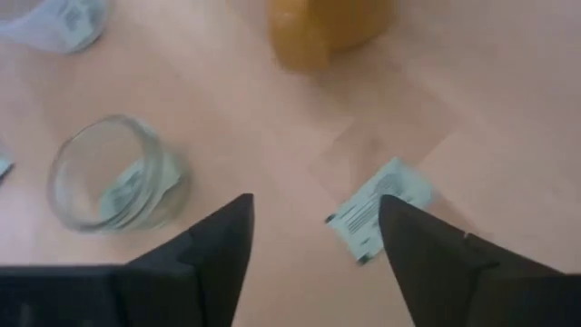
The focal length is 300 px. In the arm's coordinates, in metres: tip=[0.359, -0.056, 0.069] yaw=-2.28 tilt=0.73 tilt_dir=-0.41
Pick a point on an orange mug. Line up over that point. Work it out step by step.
Orange mug: pixel (318, 27)
Where the gripper would land: (339, 233)
Gap right in the image ≈ 0.001 m
Gap up in the image ≈ 0.094 m
Image right, in the arm's axes = (cos(yaw), sin(yaw)) = (cos(-2.28), sin(-2.28)) = (-0.651, -0.759)
Image up, in the arm's axes = (-sin(yaw), cos(yaw)) = (0.759, -0.651)
Move = gap right × image right + gap up × image up = 0.001 × (-0.651, -0.759) + 0.094 × (0.759, -0.651) = (0.071, -0.062) m
New position = tip + move = (0.359, -0.056) + (0.071, -0.062) = (0.430, -0.118) m
Length of the move = √(0.071² + (-0.062)²) = 0.094 m
Lined up already (within 0.02 m)? 0.094 ≥ 0.02, so no
